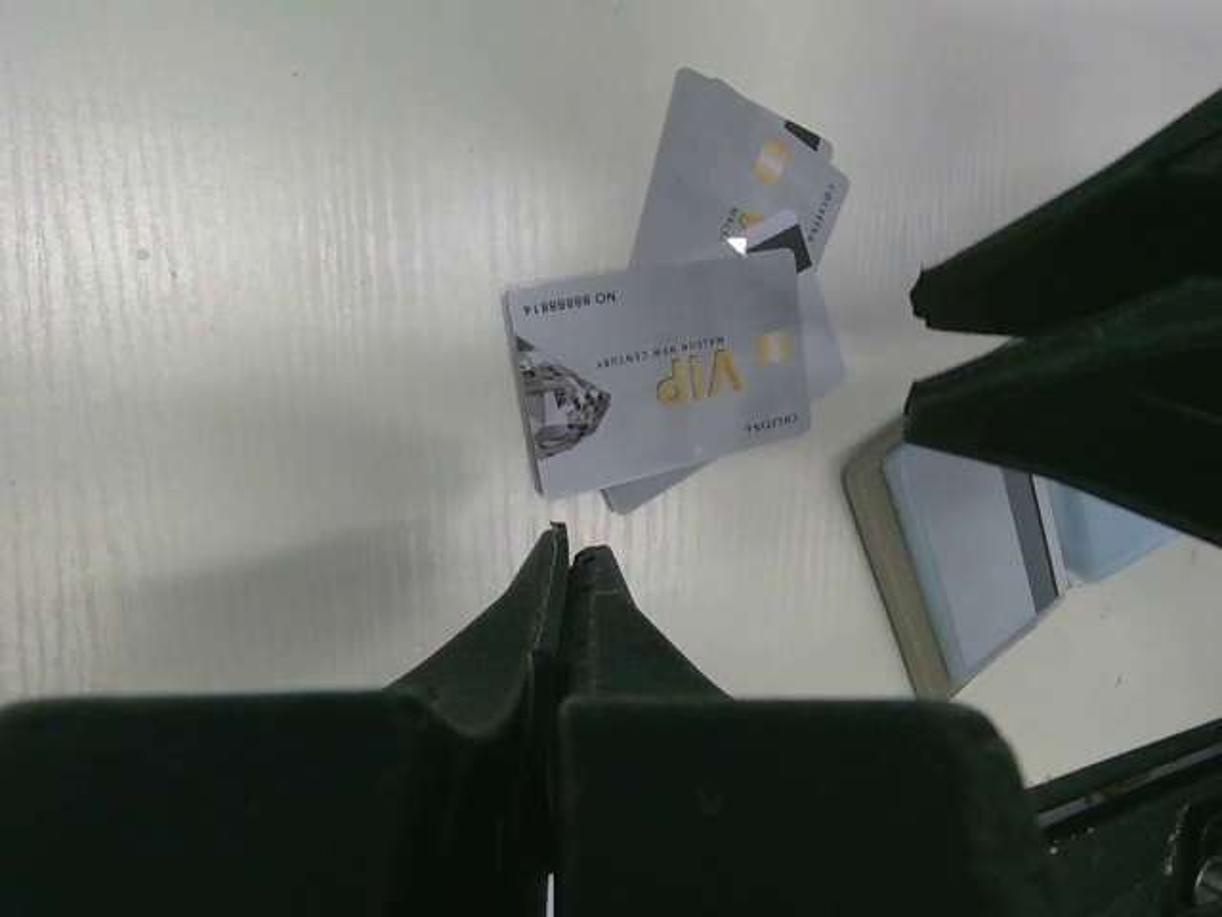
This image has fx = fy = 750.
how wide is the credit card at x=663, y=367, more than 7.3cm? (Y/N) N.
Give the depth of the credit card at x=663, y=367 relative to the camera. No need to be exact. Somewhere near 20cm.
